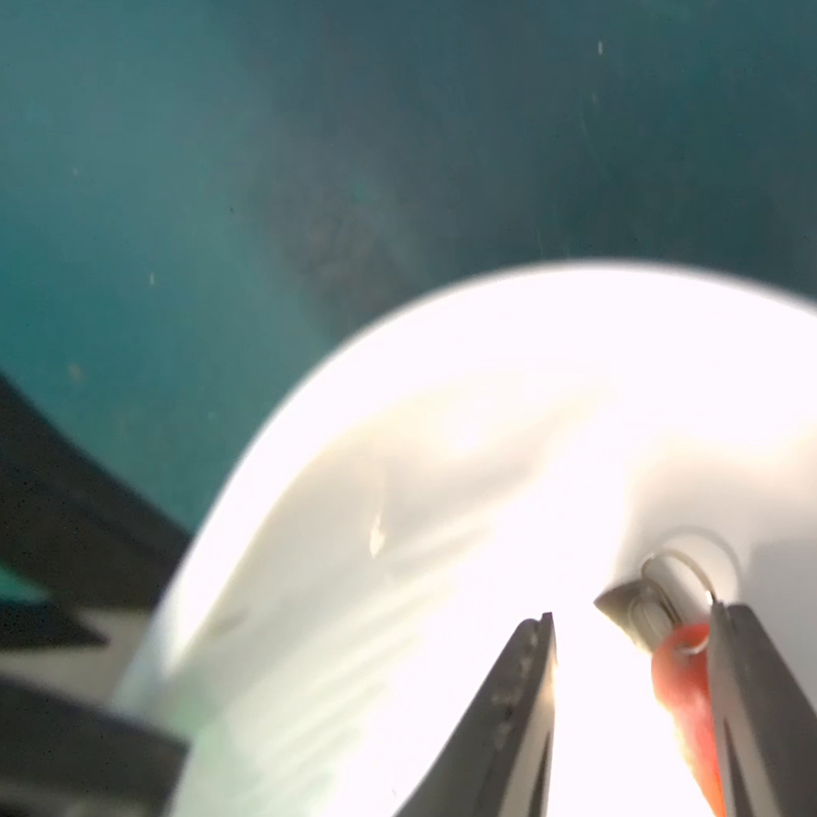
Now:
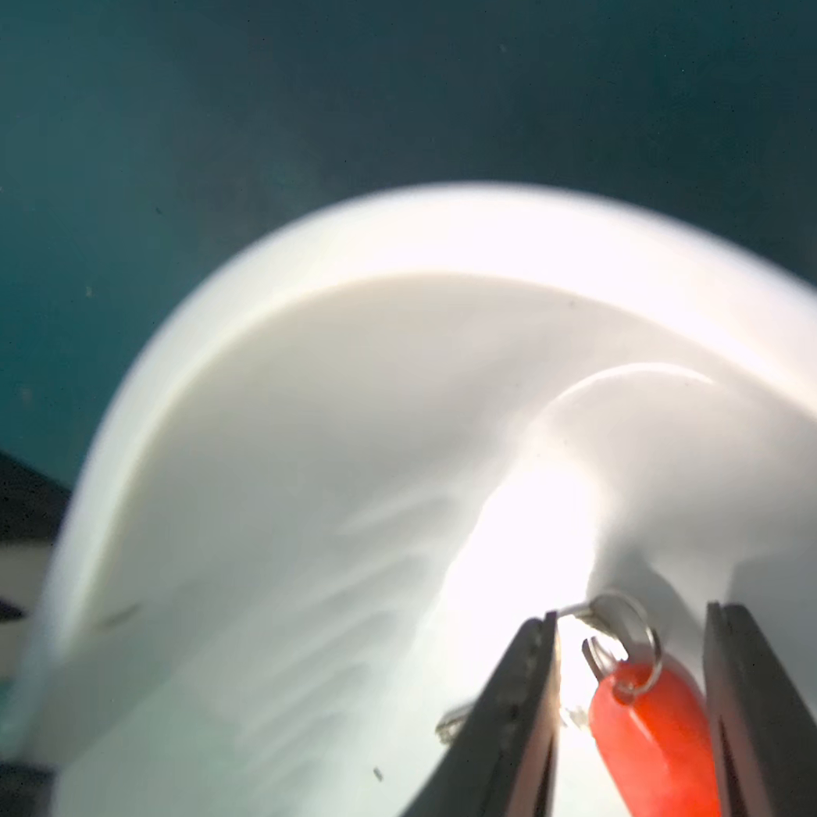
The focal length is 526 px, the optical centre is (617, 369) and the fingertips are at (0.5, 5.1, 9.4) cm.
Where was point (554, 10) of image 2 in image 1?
[647, 68]
